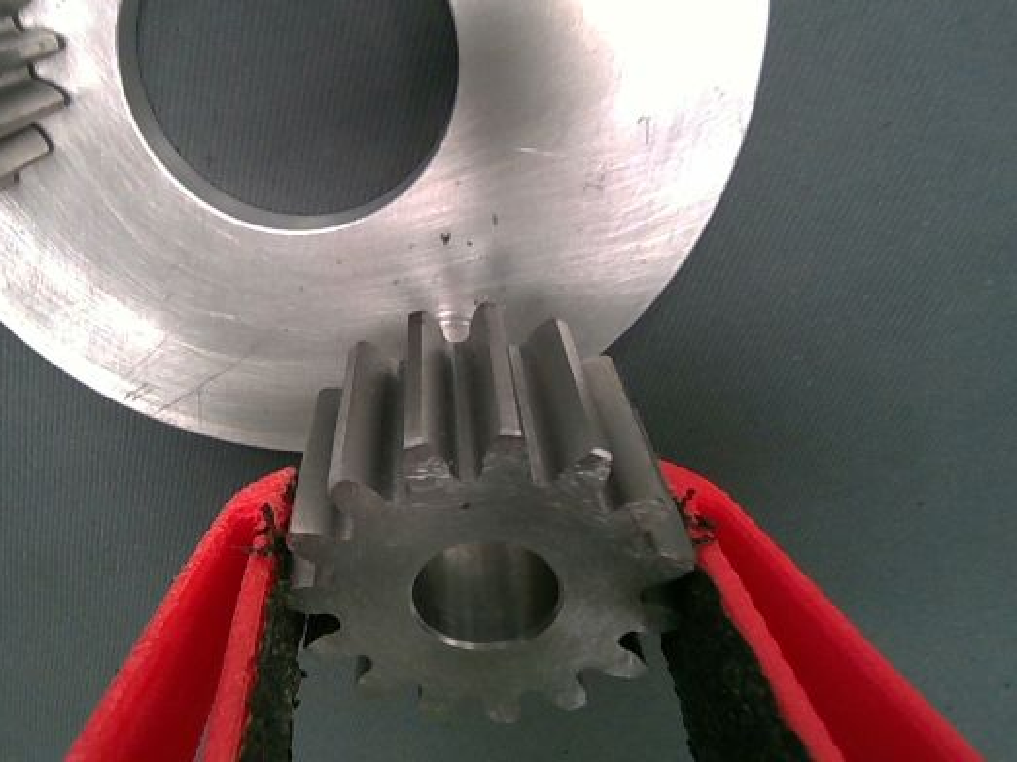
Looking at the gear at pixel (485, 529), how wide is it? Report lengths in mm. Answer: 41 millimeters
